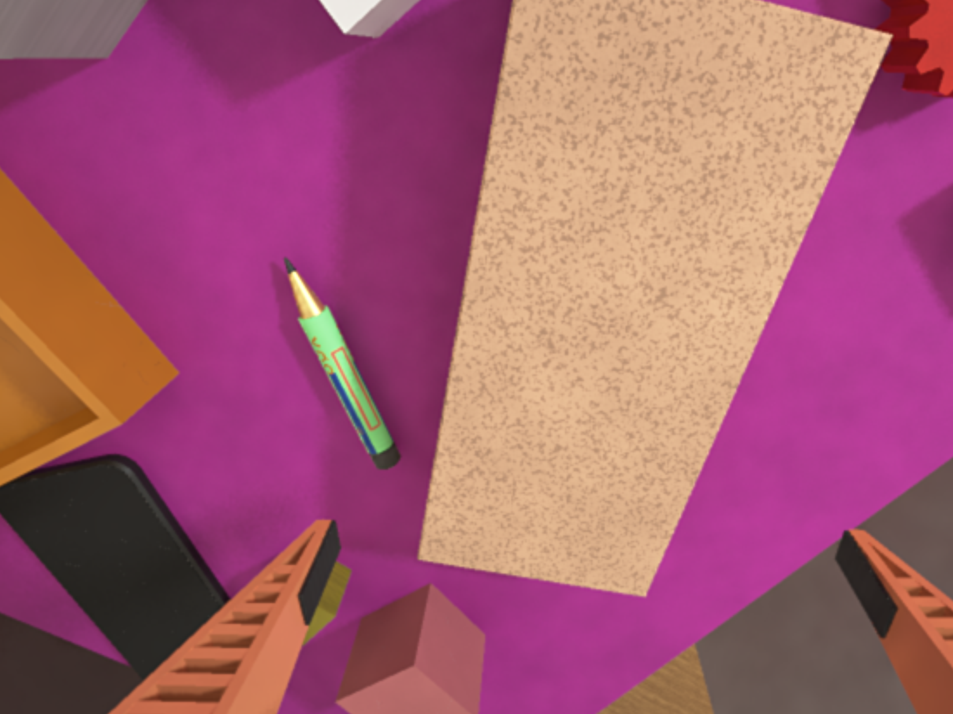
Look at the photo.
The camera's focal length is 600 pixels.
The gripper is lined up with the surface at [685, 590] once it moves 6.7 cm right and 16.0 cm down.
In the photo, the box located at [626, 260] is found to the right of the gripper.
The depth of the phone located at [115, 553] is 29.4 cm.
The distance separating the block located at [414, 669] from the fingertips is 19.2 cm.
Measured along the approach axis, the fingertips are short of the box located at [626, 260] by 8.7 cm.
Along where the gripper points, the separation between its tips and the marker located at [343, 373] is 12.1 cm.
Horizontally, the surface at [194, 305] is offset from the gripper to the left.
The fingertips would draw level with the surface at [685, 590] after a forward move of 13.3 cm.
